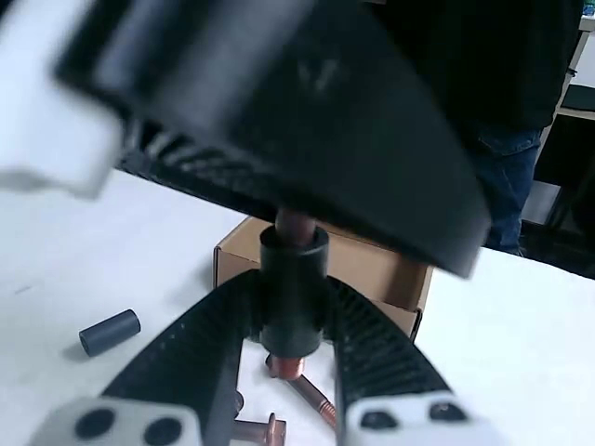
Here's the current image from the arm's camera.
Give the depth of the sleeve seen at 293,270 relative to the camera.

11.9 cm

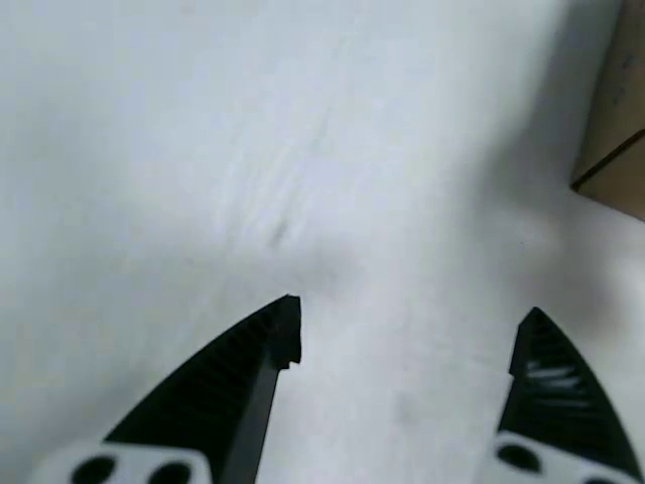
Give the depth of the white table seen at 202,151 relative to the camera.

20.9 cm

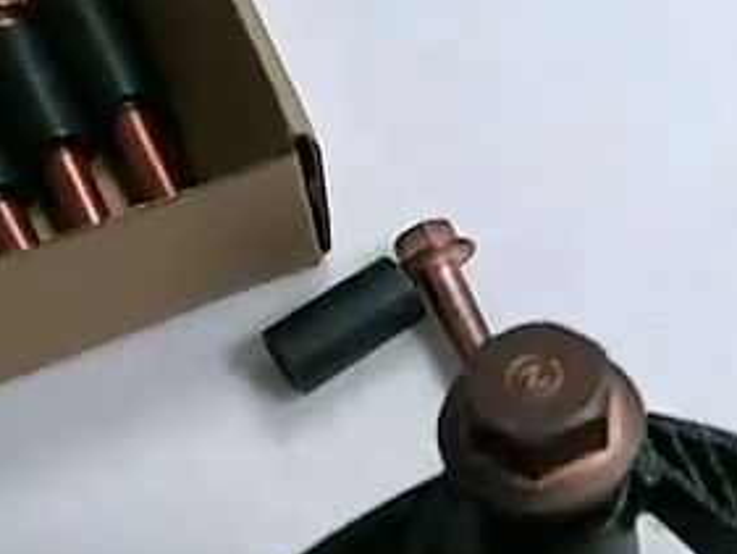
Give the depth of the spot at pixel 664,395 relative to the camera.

27.2 cm

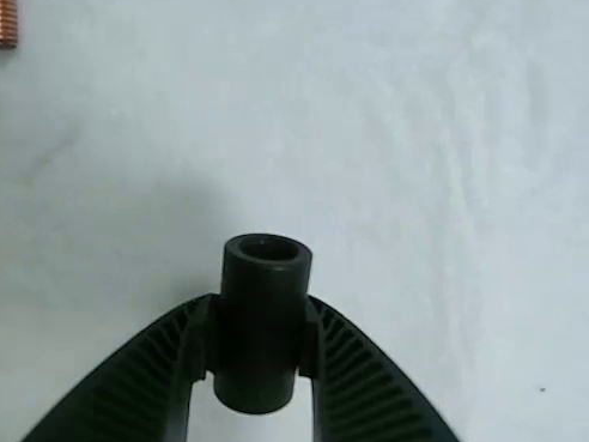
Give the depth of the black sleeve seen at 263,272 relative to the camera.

11.5 cm

